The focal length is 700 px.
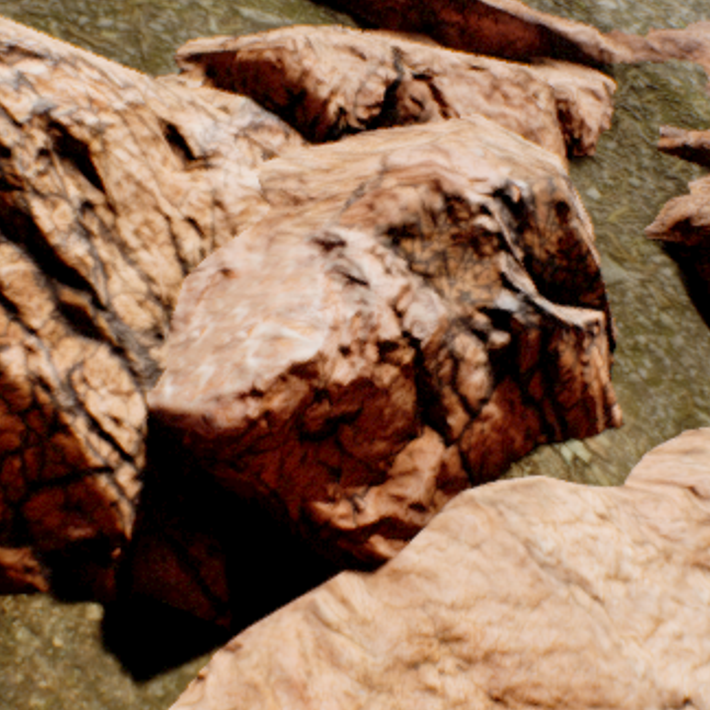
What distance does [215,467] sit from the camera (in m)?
16.2

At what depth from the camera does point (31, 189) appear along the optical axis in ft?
50.6

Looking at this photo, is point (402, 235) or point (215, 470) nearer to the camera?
point (215, 470)

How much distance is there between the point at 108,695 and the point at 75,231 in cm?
979

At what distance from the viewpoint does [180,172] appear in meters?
21.6

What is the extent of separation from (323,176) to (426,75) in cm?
879

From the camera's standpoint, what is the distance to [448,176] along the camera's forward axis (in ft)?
65.2

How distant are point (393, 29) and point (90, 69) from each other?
19781mm

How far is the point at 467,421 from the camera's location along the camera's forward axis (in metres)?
18.0

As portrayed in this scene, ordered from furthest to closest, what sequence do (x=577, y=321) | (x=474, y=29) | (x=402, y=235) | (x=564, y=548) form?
(x=474, y=29) → (x=577, y=321) → (x=402, y=235) → (x=564, y=548)

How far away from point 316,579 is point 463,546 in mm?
3624

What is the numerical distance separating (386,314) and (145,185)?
292 inches

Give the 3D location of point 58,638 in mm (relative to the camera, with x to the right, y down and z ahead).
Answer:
(-5996, 5661, 14962)

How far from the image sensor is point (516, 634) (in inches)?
624

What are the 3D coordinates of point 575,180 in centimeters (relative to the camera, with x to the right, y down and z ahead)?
(1011, -806, 3125)

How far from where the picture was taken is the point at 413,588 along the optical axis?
16.3m

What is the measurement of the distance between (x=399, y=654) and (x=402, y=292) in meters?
8.24

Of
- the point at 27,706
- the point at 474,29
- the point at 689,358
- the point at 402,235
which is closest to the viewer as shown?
the point at 27,706

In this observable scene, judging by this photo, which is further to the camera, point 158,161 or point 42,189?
point 158,161

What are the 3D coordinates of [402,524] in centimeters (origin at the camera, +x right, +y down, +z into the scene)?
(115, 396, 1713)

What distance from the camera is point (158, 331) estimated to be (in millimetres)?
17791

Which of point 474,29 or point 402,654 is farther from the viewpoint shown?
point 474,29

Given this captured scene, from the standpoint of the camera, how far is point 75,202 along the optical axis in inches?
648
